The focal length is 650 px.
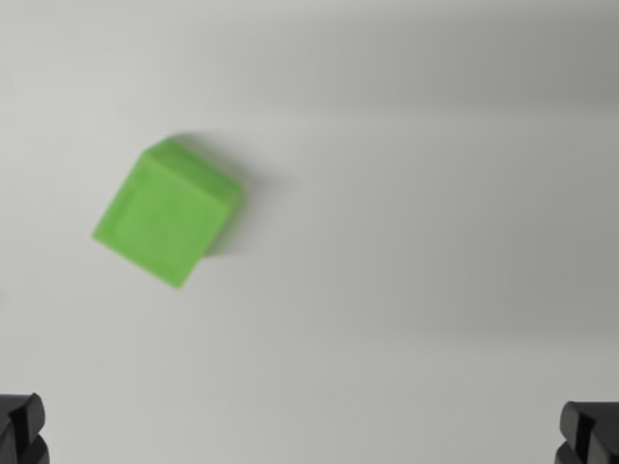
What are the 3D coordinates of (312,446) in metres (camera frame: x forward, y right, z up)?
(0.430, 0.002, -0.144)

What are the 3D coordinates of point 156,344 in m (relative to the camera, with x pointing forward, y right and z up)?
(0.413, -0.097, -0.072)

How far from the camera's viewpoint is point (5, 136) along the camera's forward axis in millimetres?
380

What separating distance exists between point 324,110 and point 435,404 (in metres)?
0.203

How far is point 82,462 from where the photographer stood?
436 mm

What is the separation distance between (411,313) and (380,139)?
111 mm

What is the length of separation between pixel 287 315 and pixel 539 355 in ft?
0.532

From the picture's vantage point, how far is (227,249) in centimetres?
39.6

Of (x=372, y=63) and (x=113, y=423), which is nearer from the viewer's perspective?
(x=372, y=63)

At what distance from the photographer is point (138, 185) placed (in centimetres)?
33.5

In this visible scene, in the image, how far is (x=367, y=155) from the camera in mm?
379

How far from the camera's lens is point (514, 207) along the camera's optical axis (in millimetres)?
386

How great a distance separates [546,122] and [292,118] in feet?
0.478

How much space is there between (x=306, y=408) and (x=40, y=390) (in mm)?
173

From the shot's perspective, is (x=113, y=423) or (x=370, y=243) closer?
(x=370, y=243)

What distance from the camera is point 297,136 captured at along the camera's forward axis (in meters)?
0.377

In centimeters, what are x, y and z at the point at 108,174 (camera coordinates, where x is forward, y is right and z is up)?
(38.5, -11.9, 3.4)

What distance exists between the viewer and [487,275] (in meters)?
0.397

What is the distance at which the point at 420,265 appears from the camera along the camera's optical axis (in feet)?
1.299

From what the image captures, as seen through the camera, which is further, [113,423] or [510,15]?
[113,423]

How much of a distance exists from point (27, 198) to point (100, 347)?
0.102 metres
